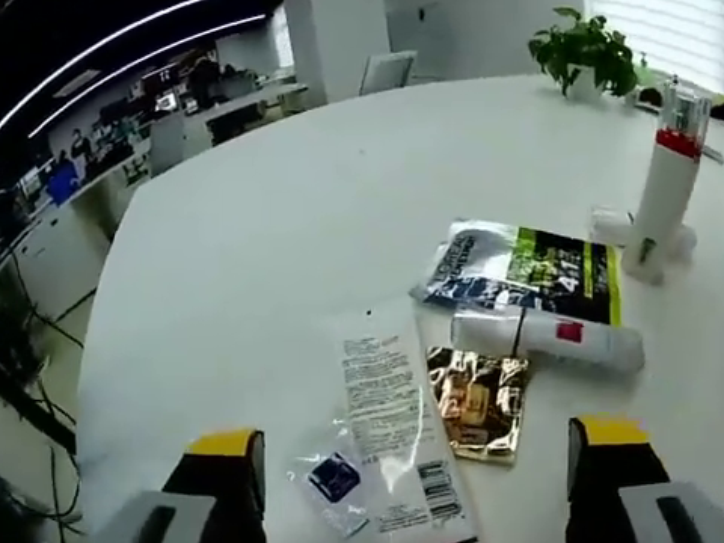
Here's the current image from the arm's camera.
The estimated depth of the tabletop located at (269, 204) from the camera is 0.413 m.
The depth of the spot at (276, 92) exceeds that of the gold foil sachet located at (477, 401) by 2.006 m.
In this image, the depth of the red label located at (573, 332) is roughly 0.147 m.
